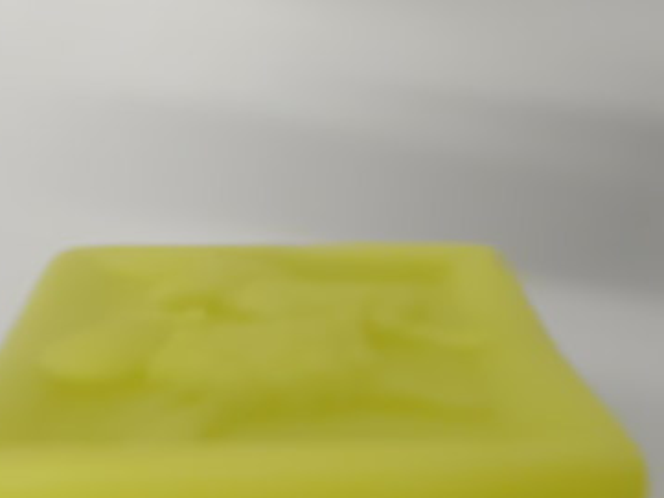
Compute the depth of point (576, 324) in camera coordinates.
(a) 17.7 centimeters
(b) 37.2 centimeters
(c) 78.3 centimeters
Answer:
b
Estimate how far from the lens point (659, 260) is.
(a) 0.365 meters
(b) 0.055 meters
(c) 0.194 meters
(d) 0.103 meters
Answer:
a
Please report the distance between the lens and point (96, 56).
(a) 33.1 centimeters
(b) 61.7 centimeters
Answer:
a
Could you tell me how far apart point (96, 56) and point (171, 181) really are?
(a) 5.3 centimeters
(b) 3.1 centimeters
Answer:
a
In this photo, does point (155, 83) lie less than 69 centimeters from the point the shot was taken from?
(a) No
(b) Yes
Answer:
b
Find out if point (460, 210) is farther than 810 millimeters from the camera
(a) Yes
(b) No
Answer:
b
